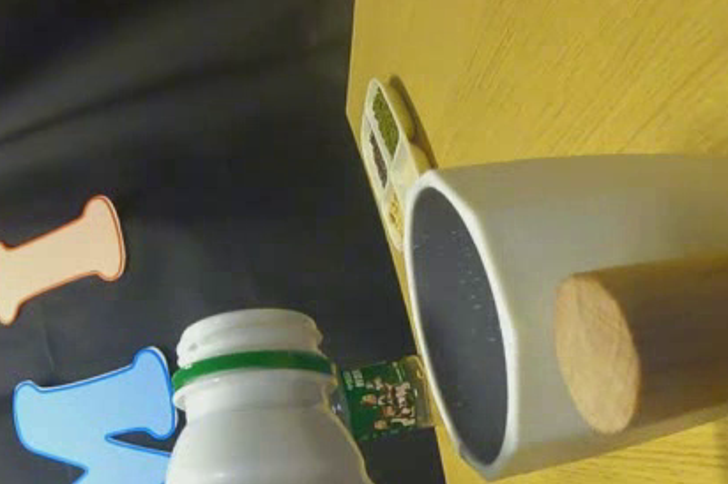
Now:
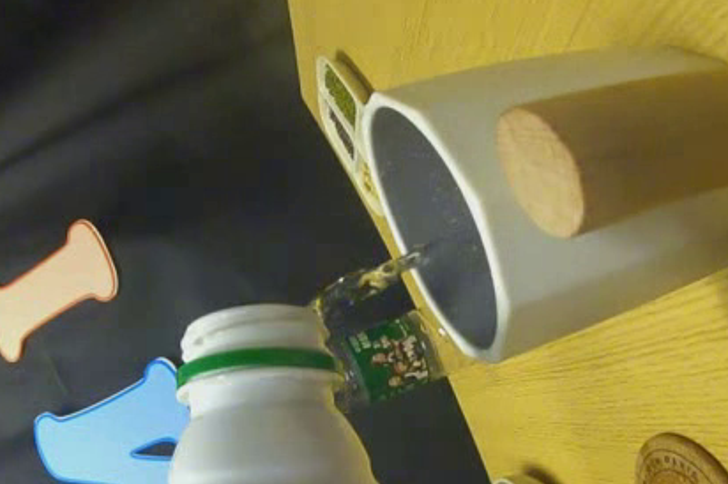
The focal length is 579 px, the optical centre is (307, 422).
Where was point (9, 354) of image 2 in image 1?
[4, 316]
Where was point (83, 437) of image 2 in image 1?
[62, 411]
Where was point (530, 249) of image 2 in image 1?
[554, 399]
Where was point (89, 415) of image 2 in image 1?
[71, 391]
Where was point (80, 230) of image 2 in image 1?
[98, 206]
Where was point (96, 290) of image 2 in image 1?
[101, 268]
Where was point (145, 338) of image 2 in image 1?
[142, 324]
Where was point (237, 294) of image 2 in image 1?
[241, 295]
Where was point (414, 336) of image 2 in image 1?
[409, 384]
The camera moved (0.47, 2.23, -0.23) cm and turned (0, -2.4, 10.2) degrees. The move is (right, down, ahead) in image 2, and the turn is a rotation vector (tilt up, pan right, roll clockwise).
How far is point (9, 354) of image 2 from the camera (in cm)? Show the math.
Same point in image 1: (4, 316)
Lens distortion: too large to triangulate
Depth ≈ 89.1 cm
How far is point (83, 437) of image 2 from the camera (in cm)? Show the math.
Same point in image 1: (62, 411)
Lens distortion: too large to triangulate
Depth ≈ 85.3 cm
